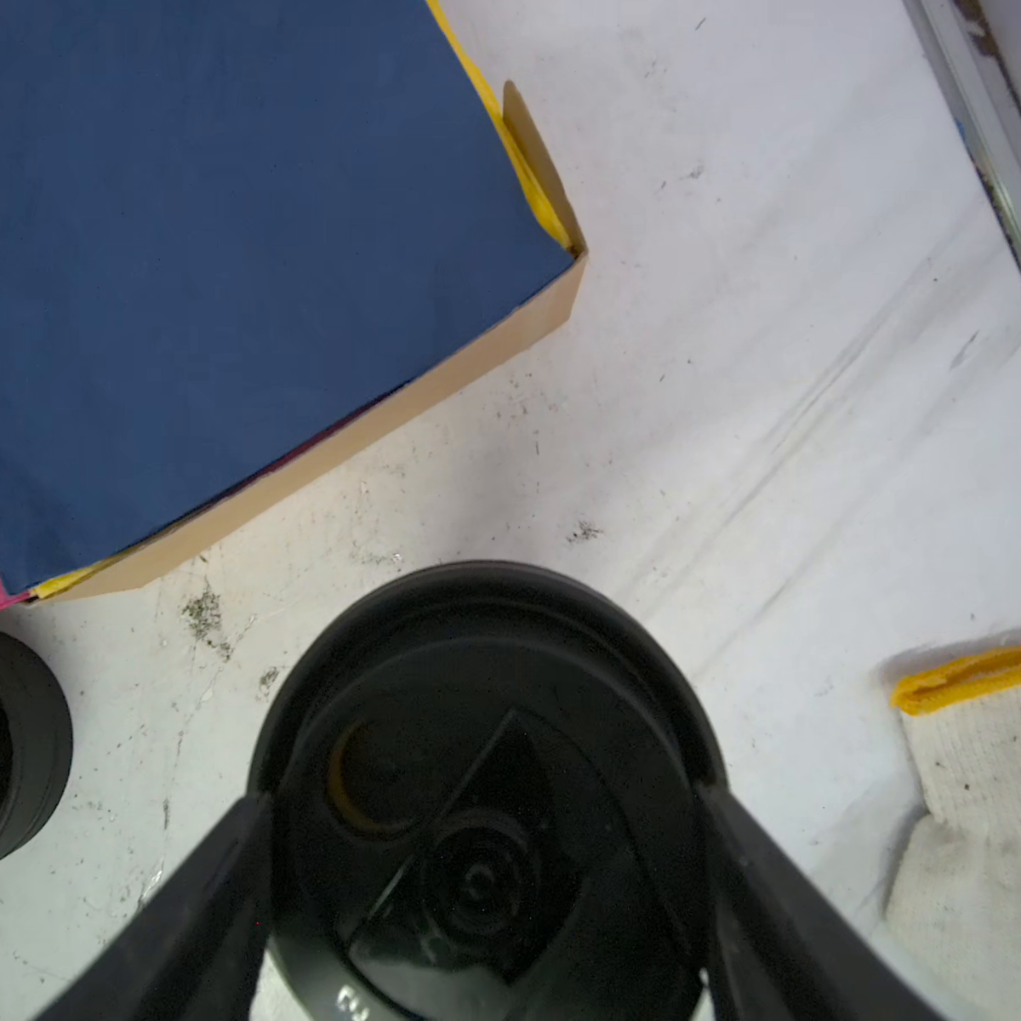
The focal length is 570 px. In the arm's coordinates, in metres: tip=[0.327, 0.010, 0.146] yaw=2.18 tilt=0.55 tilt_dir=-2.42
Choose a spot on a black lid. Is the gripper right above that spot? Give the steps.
Black lid: pixel (484, 797)
Spot straight below the gripper: (481, 825)
Offset right in the image ≈ 0.001 m
Offset up in the image ≈ 0.007 m
Image right, in the arm's axes = (cos(yaw), sin(yaw)) = (cos(2.18), sin(2.18)) = (-0.572, 0.820)
Image up, in the arm's axes = (-sin(yaw), cos(yaw)) = (-0.820, -0.572)
Move = offset right × image right + offset up × image up = 0.001 × (-0.572, 0.820) + 0.007 × (-0.820, -0.572) = (-0.006, -0.003) m
New position = tip + move = (0.327, 0.010) + (-0.006, -0.003) = (0.321, 0.007) m
Length of the move = √((-0.006)² + (-0.003)²) = 0.007 m
Lined up (within 0.02 m)? 0.007 < 0.02, so yes
